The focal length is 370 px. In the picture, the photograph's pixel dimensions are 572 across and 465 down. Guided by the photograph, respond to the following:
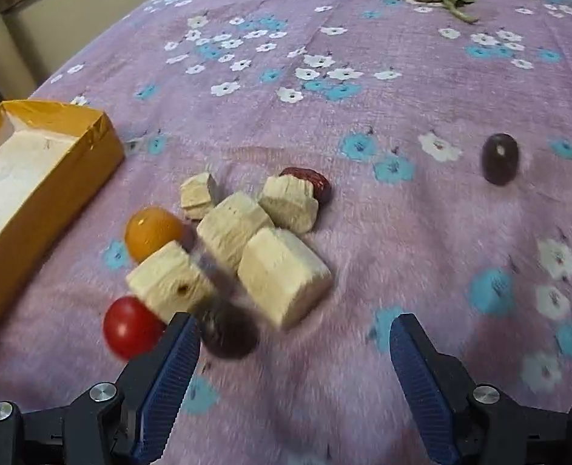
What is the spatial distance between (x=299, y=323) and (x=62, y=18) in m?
1.88

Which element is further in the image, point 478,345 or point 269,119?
point 269,119

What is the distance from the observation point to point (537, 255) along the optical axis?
0.15 m

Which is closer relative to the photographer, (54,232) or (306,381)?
(306,381)

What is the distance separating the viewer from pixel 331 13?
0.36m

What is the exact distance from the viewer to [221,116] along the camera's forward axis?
26.7 centimetres

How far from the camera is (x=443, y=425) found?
0.229 ft

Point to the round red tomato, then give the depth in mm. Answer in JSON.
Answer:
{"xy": [131, 326], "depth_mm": 148}

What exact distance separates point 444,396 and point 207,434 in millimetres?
103

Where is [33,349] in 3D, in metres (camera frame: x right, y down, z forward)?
(-0.148, 0.069, 0.174)

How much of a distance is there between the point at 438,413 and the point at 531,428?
2.4 centimetres

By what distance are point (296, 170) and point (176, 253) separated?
80 millimetres

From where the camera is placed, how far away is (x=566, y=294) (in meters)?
0.14

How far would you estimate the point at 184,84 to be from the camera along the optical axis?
31.7cm

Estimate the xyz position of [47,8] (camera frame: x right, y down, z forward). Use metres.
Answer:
(-1.150, -1.059, 1.269)

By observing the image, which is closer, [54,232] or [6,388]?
[6,388]

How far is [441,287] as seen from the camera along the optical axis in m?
0.15

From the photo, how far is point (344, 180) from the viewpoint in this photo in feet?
0.66
